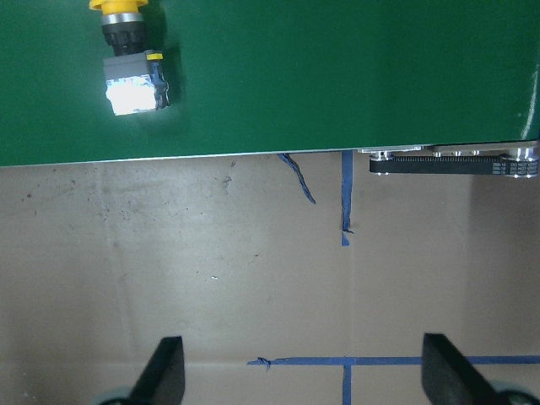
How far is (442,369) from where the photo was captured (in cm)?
12.7

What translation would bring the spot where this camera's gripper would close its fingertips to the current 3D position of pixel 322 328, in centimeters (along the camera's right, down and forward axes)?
(4.4, 8.1, 27.0)

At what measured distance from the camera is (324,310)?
424 mm

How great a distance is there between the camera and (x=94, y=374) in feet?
1.548

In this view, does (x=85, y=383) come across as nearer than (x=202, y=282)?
No

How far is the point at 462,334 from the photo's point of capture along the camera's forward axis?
41.9 cm

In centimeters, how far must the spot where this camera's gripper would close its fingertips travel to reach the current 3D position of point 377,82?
20.6

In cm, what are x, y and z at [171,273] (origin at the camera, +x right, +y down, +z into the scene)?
(-10.9, 7.7, 42.6)

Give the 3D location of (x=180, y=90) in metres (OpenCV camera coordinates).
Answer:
(-0.070, -0.086, 0.302)

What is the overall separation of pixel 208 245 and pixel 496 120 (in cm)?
28.4

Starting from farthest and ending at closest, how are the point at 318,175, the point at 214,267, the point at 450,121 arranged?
the point at 214,267 → the point at 318,175 → the point at 450,121

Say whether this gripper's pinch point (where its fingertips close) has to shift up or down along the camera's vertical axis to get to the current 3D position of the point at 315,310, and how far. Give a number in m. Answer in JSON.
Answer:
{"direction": "down", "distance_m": 0.059}

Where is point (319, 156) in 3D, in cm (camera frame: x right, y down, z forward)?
(4.6, -4.4, 37.9)

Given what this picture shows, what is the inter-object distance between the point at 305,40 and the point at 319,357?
33.1cm

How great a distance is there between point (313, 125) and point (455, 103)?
0.343 feet

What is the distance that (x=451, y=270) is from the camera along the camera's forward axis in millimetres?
400

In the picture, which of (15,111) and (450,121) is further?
(15,111)

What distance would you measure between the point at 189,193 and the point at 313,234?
13.3 centimetres

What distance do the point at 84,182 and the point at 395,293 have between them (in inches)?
13.49

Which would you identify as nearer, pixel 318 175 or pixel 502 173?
pixel 502 173

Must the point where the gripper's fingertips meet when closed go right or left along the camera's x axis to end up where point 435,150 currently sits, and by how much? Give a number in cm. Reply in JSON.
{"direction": "right", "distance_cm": 11.2}

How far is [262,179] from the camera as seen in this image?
0.390 meters

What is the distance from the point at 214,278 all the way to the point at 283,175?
13.6 cm

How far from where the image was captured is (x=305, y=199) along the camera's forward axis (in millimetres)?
392

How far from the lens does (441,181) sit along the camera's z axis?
376 mm

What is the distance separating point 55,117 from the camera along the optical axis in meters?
0.315

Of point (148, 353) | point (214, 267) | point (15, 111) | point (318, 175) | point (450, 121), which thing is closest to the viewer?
point (450, 121)
